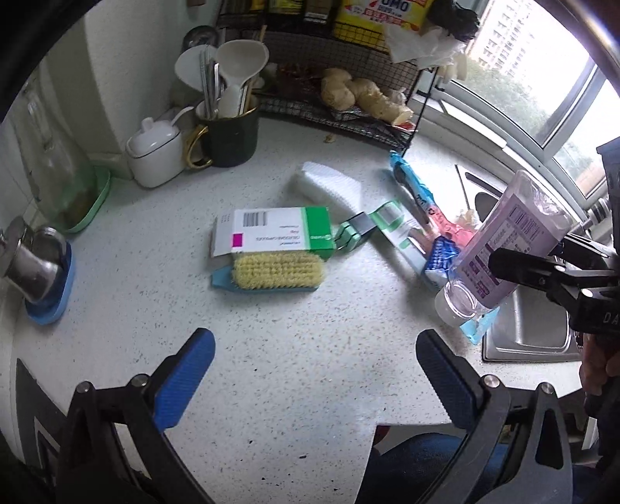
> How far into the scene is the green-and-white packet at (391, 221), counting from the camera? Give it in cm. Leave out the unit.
28.9
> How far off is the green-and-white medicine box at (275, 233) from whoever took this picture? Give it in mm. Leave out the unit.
246
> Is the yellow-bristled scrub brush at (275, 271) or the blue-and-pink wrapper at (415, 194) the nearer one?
yellow-bristled scrub brush
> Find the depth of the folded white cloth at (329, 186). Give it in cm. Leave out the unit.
26.9
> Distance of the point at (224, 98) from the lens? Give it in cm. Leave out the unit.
22.3
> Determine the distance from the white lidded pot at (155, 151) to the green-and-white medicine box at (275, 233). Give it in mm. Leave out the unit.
186
